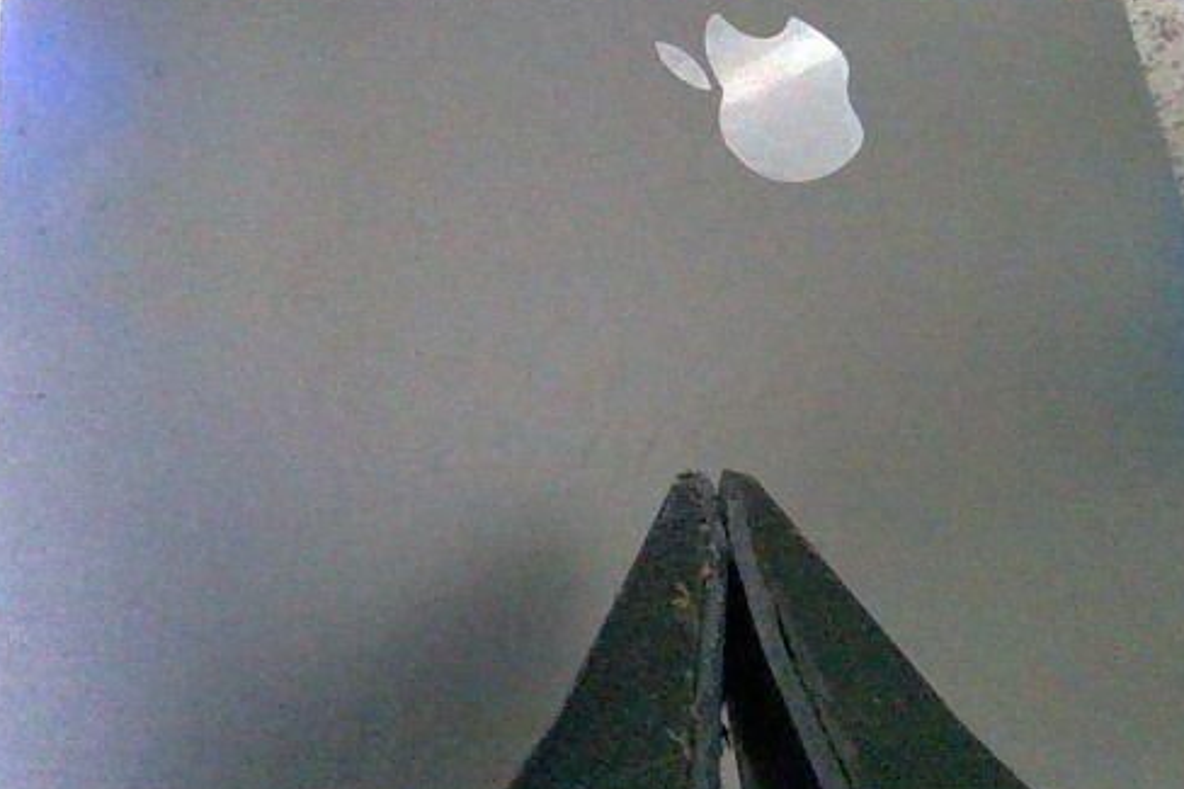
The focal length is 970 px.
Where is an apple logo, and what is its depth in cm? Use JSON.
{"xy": [784, 100], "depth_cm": 20.2}
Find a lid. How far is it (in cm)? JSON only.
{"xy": [442, 302], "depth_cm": 16.9}
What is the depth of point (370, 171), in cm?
17.5
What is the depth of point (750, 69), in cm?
20.3
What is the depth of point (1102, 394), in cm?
19.3
